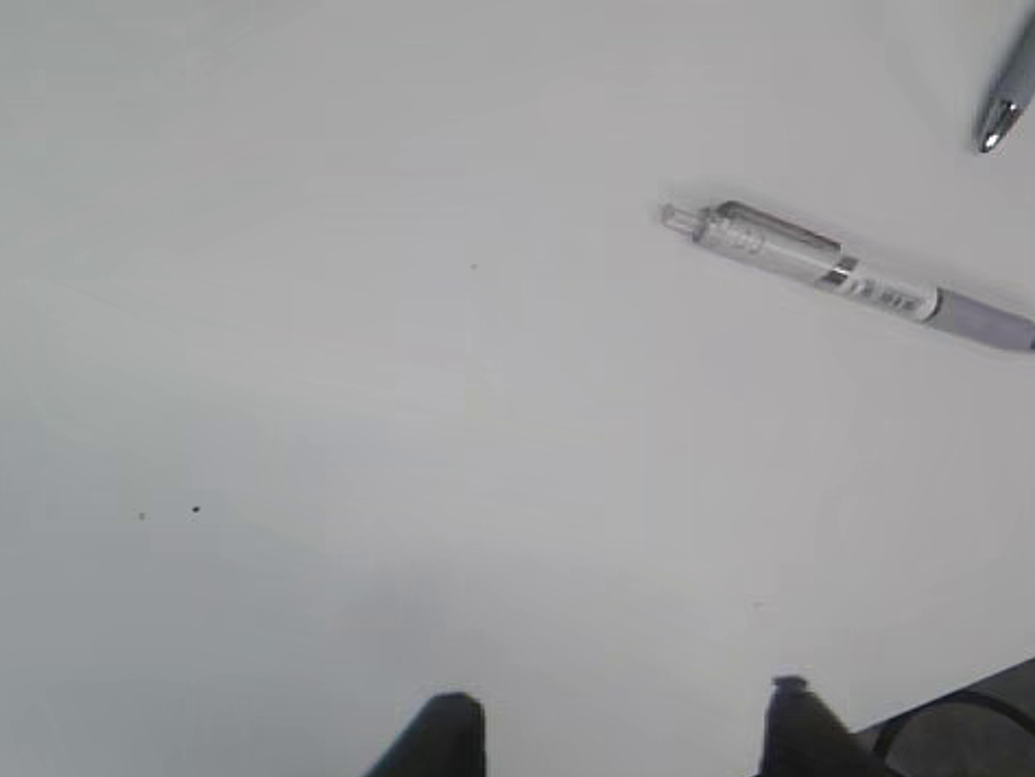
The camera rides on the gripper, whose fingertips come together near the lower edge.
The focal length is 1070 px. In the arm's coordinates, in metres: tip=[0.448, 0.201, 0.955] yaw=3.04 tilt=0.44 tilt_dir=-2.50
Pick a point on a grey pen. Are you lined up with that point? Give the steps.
Grey pen: at (732, 230)
Going straight down, the gripper lands at: (391, 552)
Gap right in the image ≈ 0.099 m
Gap up in the image ≈ 0.093 m
Image right, in the arm's axes = (cos(yaw), sin(yaw)) = (cos(3.04), sin(3.04)) = (-0.995, 0.101)
Image up, in the arm's axes = (-sin(yaw), cos(yaw)) = (-0.101, -0.995)
Move = gap right × image right + gap up × image up = 0.099 × (-0.995, 0.101) + 0.093 × (-0.101, -0.995) = (-0.108, -0.083) m
Goal = tip + move = (0.448, 0.201) + (-0.108, -0.083) = (0.340, 0.118) m
Length of the move = √((-0.108)² + (-0.083)²) = 0.136 m
Lined up (within 0.02 m)? 0.136 ≥ 0.02, so no
